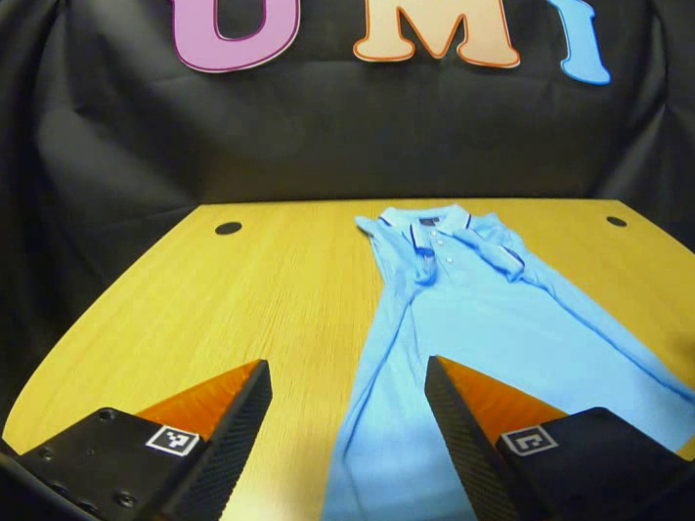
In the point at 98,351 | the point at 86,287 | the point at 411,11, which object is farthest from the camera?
the point at 86,287

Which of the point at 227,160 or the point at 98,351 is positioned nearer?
the point at 98,351

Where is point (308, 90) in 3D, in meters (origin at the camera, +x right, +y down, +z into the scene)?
(-0.072, -0.348, 0.486)

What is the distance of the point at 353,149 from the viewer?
569 millimetres

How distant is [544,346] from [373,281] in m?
0.228

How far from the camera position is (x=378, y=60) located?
17.34 inches

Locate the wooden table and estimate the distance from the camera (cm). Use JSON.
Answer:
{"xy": [234, 297], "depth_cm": 37.9}

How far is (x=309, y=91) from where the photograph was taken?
1.599ft

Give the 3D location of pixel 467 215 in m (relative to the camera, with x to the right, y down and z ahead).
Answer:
(0.219, -0.090, 0.534)

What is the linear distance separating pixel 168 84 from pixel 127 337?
1.761 ft

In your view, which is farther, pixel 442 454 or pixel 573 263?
pixel 573 263

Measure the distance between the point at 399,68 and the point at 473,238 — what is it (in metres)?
0.362

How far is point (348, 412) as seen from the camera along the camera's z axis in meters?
0.231

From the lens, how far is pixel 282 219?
59.5 centimetres

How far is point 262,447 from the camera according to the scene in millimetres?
205

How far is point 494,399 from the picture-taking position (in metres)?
0.102

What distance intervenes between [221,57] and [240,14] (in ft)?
0.357

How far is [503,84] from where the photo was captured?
0.449 m

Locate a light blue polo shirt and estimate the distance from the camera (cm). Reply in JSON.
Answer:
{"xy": [489, 318], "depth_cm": 31.3}
